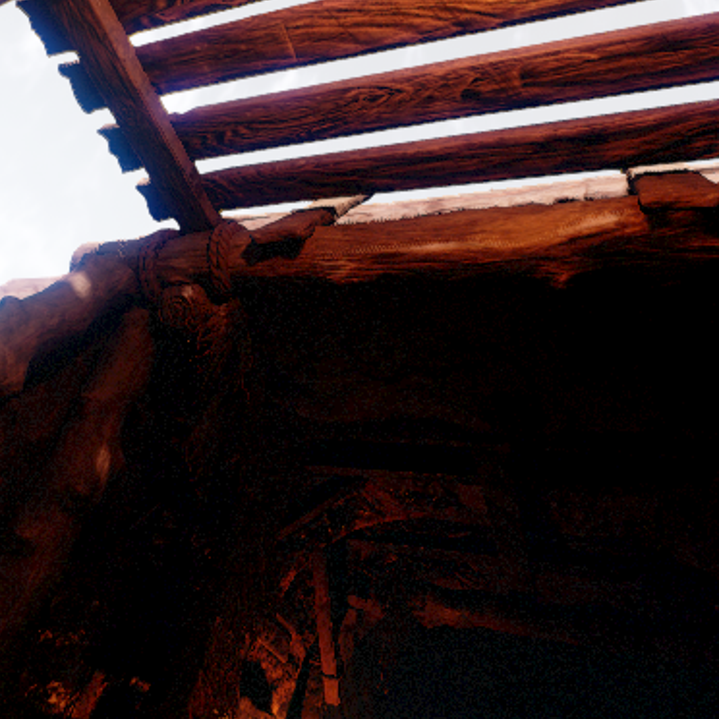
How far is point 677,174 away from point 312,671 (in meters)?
6.19

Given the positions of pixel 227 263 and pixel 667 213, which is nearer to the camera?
pixel 667 213

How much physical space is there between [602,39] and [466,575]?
7078 mm

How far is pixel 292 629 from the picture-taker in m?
6.98

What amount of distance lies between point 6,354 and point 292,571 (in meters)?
4.27

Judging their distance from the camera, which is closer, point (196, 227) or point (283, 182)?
point (283, 182)

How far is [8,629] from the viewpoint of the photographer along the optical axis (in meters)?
3.08

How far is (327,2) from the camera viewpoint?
2.90 metres

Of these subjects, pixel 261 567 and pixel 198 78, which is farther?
pixel 261 567

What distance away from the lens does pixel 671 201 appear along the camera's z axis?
9.95ft

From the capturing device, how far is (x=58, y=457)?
3597 mm

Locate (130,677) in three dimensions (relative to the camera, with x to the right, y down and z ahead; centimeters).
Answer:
(-180, 242, 497)

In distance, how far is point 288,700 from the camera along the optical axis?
7.24 m

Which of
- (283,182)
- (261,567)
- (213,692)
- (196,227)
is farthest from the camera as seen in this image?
(261,567)

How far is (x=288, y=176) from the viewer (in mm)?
3808

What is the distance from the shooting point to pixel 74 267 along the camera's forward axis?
4270mm

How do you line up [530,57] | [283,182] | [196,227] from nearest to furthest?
[530,57] → [283,182] → [196,227]

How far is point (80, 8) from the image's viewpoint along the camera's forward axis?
2.94 metres

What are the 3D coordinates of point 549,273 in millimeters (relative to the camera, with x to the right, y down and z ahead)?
(1001, -483, 3404)

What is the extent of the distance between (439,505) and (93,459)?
4048 millimetres

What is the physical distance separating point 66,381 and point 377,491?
3.49 metres

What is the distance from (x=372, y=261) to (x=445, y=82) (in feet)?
3.47

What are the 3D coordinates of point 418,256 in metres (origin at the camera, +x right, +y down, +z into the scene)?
(0.32, -0.60, 3.51)
